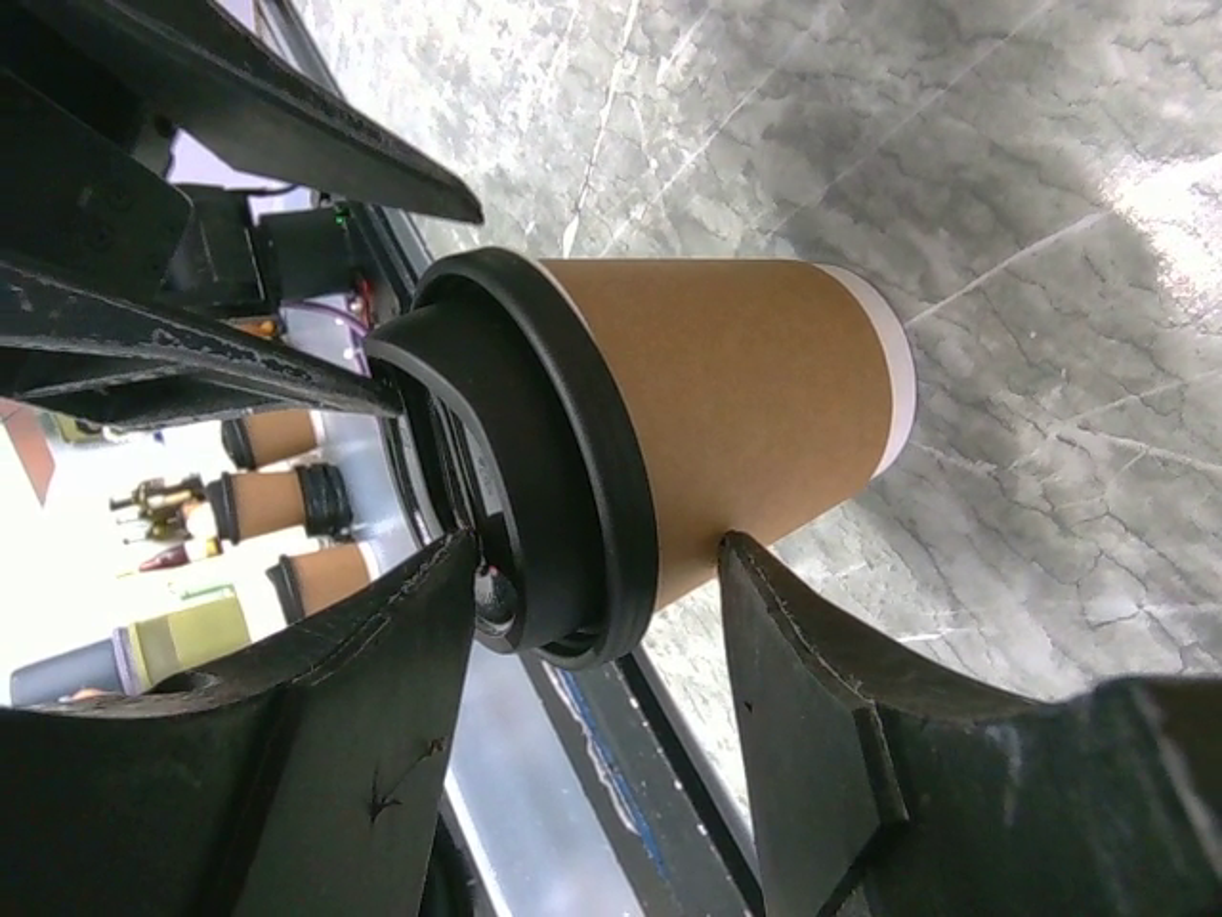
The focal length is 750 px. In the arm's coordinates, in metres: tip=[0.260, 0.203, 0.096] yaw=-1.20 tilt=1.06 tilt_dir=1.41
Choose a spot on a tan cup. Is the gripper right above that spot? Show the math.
Tan cup: pixel (760, 373)
Where the gripper would land: (598, 547)
Offset right in the image ~ 0.008 m
Offset up in the image ~ 0.032 m
Image right, in the arm's axes = (cos(yaw), sin(yaw)) = (cos(-1.20), sin(-1.20)) = (0.362, -0.932)
Image up, in the arm's axes = (-sin(yaw), cos(yaw)) = (0.932, 0.362)
Move = offset right * image right + offset up * image up = 0.008 * (0.362, -0.932) + 0.032 * (0.932, 0.362) = (0.033, 0.004) m
Goal = tip + move = (0.260, 0.203) + (0.033, 0.004) = (0.293, 0.207) m
Length of the move = sqrt(0.033**2 + 0.004**2) = 0.033 m
Lined up (within 0.02 m)? 0.033 >= 0.02, so no
